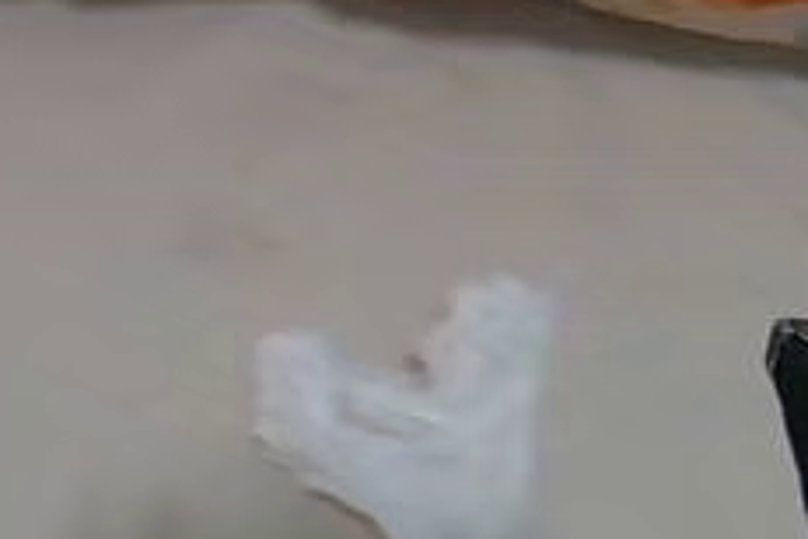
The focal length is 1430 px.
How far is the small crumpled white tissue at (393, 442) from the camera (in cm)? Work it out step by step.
Real size ≈ 6.7 cm
Edge pixels: (288, 470), (541, 404)
Apparent size = √((541 − 288)² + (470 − 404)²) = 261 px
Distance from the camera = focal length × real size ÷ apparent size = 1430 × 6.7 ÷ 261 = 36.7 cm
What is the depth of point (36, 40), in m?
0.42
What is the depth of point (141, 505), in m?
0.35
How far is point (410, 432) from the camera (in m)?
0.35
